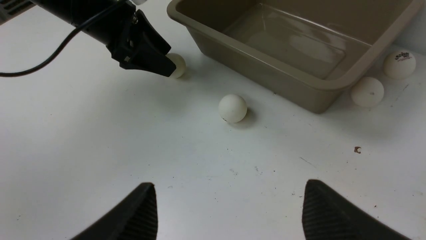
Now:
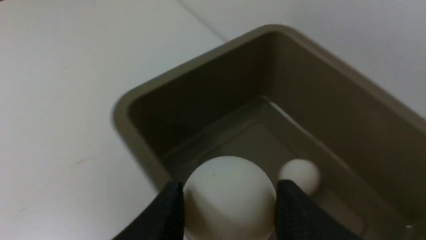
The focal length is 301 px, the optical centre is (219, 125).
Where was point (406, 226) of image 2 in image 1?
[368, 46]
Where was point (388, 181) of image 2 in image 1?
[350, 19]
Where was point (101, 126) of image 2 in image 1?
hidden
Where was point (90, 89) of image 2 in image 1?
hidden
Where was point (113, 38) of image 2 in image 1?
out of view
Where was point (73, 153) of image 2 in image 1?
hidden
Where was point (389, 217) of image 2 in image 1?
[357, 45]
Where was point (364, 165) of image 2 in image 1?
[334, 16]
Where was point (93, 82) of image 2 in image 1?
hidden
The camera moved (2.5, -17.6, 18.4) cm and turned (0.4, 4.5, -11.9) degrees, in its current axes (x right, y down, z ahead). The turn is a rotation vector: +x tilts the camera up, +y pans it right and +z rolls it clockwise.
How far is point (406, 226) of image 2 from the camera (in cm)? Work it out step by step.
In image 1: (368, 46)
Lens distortion: small
Without the rotation = (368, 46) rotated by (-0.4, -4.5, 11.9) degrees = (352, 80)
Disparity in y = 80 - 226 = -146 px
Pixels from centre = 80 - 125 = -45 px
Depth = (focal length * move down - pixels from centre * move ahead) / disparity = (301 * (-17.6) - (-45) * 18.4) / (-146) = (-5297.6 - (-828)) / (-146) = -4469.6 / (-146) = 30.6 cm
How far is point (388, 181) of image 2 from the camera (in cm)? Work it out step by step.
In image 1: (350, 19)
Lens distortion: small
Without the rotation = (350, 19) rotated by (-0.4, -4.5, 11.9) degrees = (341, 51)
Disparity in y = 51 - 181 = -130 px
Pixels from centre = 51 - 125 = -74 px
Depth = (focal length * move down - pixels from centre * move ahead) / disparity = (301 * (-17.6) - (-74) * 18.4) / (-130) = (-5297.6 - (-1361.6)) / (-130) = -3936 / (-130) = 30.3 cm
